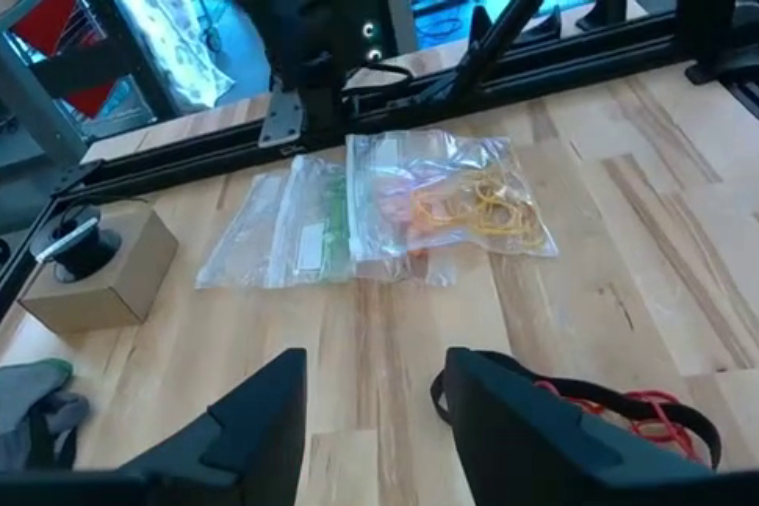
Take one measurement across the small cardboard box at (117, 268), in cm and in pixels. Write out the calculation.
Real size ≈ 14.5 cm
Edge pixels: (51, 331), (165, 225)
Size in the image = √((165 − 51)² + (331 − 225)²) = 156 px
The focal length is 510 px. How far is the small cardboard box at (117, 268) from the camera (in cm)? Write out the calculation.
Depth = focal length × real size ÷ size in the image = 510 × 14.5 ÷ 156 = 47.4 cm
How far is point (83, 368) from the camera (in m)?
0.443
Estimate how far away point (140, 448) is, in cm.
36.7
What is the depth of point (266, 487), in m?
0.067
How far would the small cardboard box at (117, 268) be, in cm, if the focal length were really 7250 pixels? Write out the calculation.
Depth = focal length × real size ÷ size in the image = 7250 × 14.5 ÷ 156 = 673.9 cm
